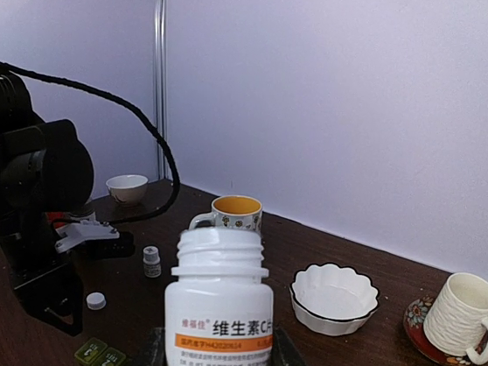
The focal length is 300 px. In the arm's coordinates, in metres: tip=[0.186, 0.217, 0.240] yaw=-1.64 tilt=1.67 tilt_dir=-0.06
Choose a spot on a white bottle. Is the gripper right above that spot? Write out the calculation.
White bottle: at (218, 327)
Going straight down, the gripper lands at: (220, 344)
Gap right in the picture ≈ -0.001 m
Gap up in the picture ≈ -0.013 m (as if seen from straight overhead; perspective puts the point's pixel above the landing spot)
Picture right, in the arm's axes = (cos(yaw), sin(yaw)) = (cos(-1.64), sin(-1.64)) = (-0.069, -0.998)
Picture up, in the arm's axes = (-sin(yaw), cos(yaw)) = (0.998, -0.069)
Move = gap right × picture right + gap up × picture up = -0.001 × (-0.069, -0.998) + (-0.013) × (0.998, -0.069) = (-0.013, 0.002) m
New position = tip + move = (0.186, 0.217) + (-0.013, 0.002) = (0.173, 0.219) m
Distance to move = √((-0.013)² + 0.002²) = 0.013 m
Lined up (within 0.02 m)? 0.013 < 0.02, so yes
